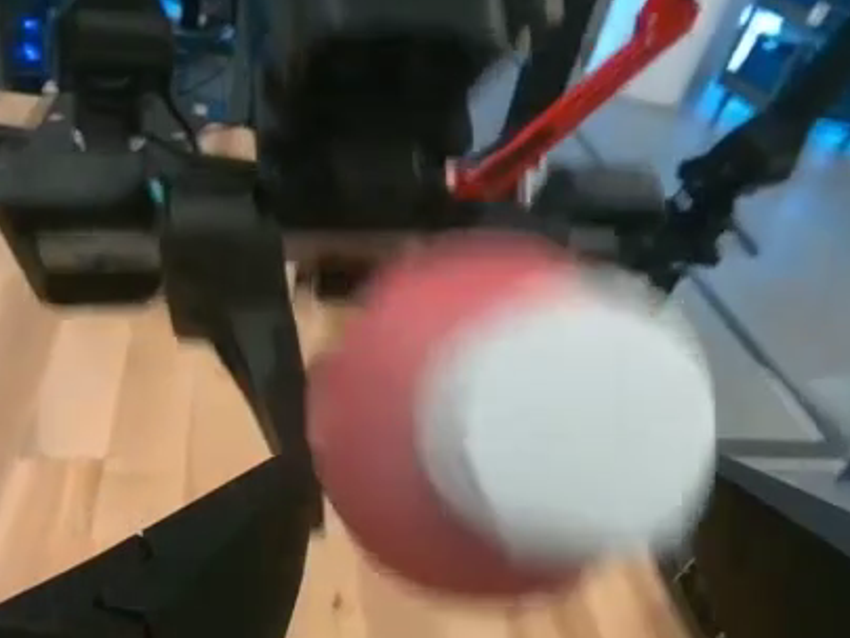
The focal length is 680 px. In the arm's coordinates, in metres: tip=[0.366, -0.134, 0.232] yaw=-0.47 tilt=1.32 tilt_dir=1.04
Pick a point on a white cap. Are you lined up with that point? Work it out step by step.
White cap: pixel (569, 424)
Spot straight below the gripper: below the picture
Error right in the picture ≈ -0.007 m
Error up in the picture ≈ -0.028 m, ignoring height (the point only appears above the landing spot because of the viewpoint)
Picture right, in the arm's axes = (cos(yaw), sin(yaw)) = (cos(-0.47), sin(-0.47)) = (0.892, -0.453)
Picture up, in the arm's axes = (-sin(yaw), cos(yaw)) = (0.453, 0.892)
Move = error right × picture right + error up × picture up = -0.007 × (0.892, -0.453) + (-0.028) × (0.453, 0.892) = (-0.019, -0.022) m
Goal = tip + move = (0.366, -0.134) + (-0.019, -0.022) = (0.347, -0.156) m
Length of the move = √((-0.019)² + (-0.022)²) = 0.029 m
Lined up (within 0.02 m)? 0.029 ≥ 0.02, so no
